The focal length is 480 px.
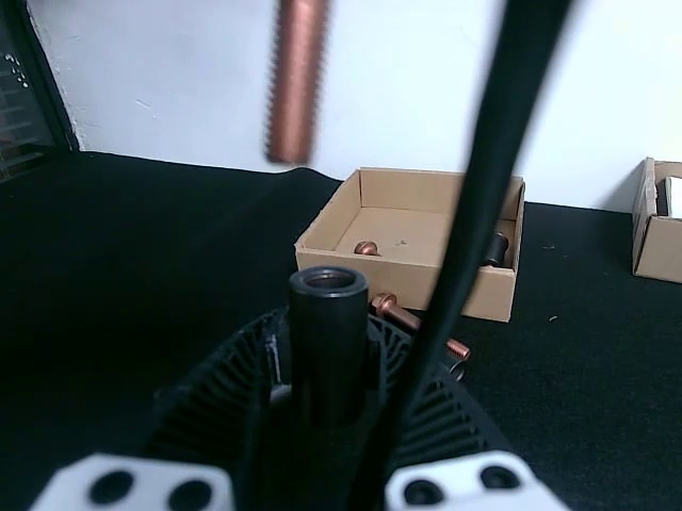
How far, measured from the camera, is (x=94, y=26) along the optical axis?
1.767 ft

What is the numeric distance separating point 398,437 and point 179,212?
0.446m

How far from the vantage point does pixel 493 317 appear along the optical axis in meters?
0.309

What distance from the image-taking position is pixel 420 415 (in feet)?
0.298

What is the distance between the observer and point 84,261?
0.421 meters

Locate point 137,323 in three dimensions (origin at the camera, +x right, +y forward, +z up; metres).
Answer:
(-0.153, 0.343, -0.048)

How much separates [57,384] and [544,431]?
28.5cm

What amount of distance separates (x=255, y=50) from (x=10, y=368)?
13.61 inches

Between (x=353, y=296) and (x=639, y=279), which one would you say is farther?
(x=639, y=279)

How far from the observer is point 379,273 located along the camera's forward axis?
317mm

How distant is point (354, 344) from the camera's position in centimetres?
10.9

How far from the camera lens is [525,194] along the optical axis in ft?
1.444

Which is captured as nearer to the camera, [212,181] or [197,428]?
[197,428]

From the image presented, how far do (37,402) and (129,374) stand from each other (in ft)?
0.173

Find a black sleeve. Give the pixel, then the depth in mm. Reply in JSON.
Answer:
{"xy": [328, 309], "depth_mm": 103}

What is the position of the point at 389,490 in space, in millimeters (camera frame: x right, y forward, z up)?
(6, 75, -36)

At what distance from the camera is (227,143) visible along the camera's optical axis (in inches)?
21.68

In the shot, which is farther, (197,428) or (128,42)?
(128,42)
